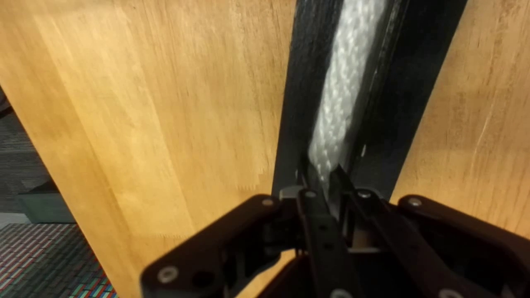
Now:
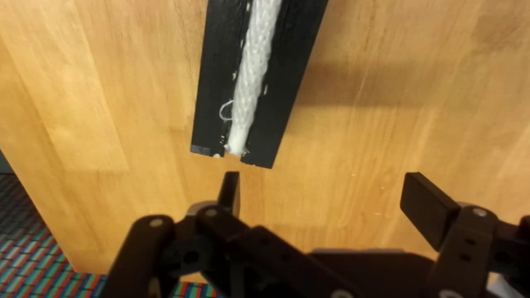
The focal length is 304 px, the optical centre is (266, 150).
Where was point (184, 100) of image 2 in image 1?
[254, 158]
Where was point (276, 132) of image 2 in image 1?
hidden
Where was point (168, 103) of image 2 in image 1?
[237, 162]
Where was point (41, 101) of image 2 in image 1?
[110, 166]
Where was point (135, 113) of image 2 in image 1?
[202, 175]
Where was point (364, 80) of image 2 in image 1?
[488, 120]
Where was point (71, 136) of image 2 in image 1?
[138, 201]
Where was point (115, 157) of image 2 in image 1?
[181, 221]
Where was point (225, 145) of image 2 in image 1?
hidden
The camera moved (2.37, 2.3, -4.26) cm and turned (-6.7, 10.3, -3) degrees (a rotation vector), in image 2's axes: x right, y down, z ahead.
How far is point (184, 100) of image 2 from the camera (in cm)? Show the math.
In image 1: (254, 158)
Lens distortion: small
Corrected for the turn = (254, 158) rotated by (6.7, -10.3, 3) degrees = (199, 120)
Parallax in y = 120 - 100 = 20 px
Pixels from centre = 120 - 150 = -30 px
Depth = (focal length · move down - pixels from centre · move ahead) / parallax = (304 · 2.3 - (-30) · (-4.26)) / 20 = (699.2 - 127.8) / 20 = 571.4 / 20 = 28.6 cm
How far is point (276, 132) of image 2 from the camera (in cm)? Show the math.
In image 1: hidden, so can't triangulate
Depth ≈ 22.7 cm
